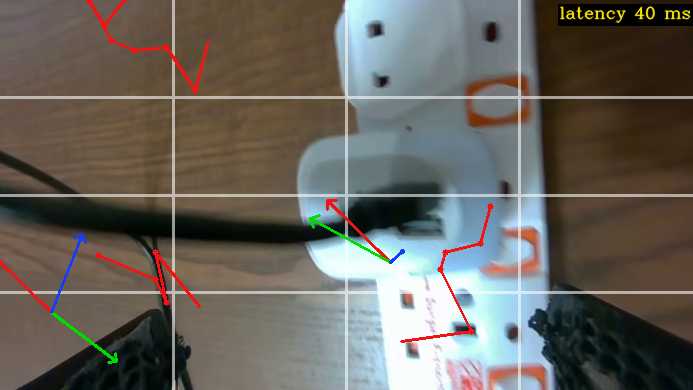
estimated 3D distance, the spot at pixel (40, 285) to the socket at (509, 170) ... 15.3in
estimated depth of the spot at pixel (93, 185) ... 10.6in
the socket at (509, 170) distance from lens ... 5.3in
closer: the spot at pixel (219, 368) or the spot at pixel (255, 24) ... the spot at pixel (255, 24)
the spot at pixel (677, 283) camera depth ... 5.5in
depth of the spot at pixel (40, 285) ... 12.8in
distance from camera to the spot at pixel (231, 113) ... 8.2in
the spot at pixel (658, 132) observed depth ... 5.2in
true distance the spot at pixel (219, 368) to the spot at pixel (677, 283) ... 9.8in
